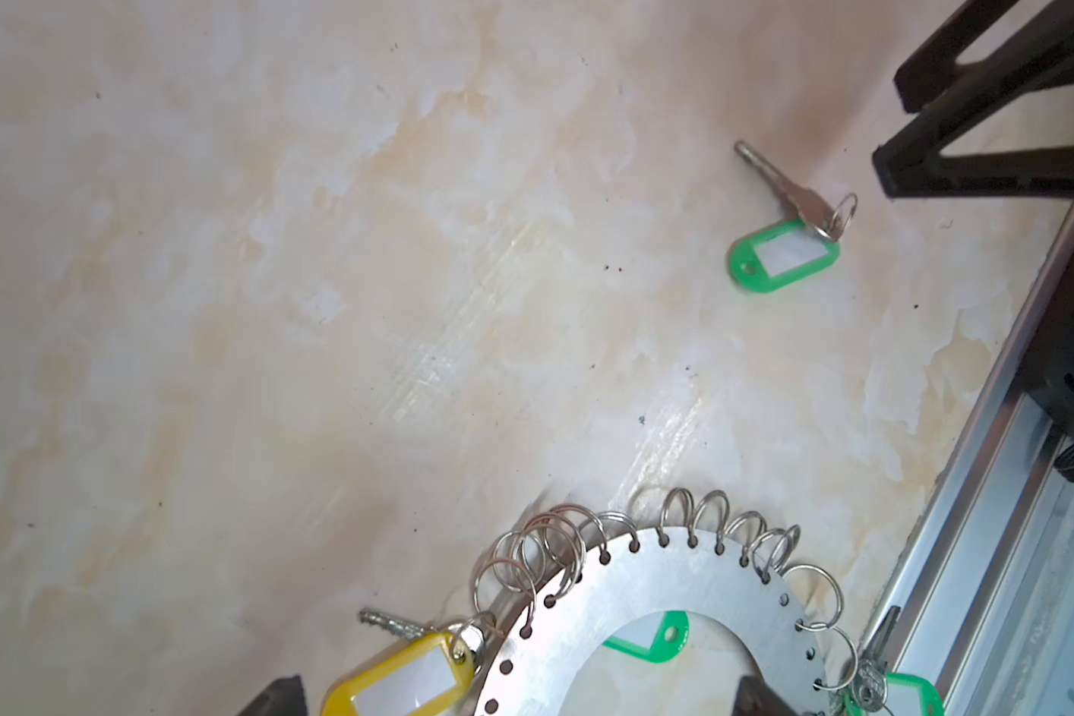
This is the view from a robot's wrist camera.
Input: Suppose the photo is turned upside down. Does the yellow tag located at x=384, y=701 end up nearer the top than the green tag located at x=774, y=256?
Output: yes
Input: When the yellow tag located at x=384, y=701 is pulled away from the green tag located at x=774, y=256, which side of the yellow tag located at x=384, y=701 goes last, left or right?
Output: right
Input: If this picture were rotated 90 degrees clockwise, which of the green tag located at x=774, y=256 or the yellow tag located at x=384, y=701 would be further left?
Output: the yellow tag
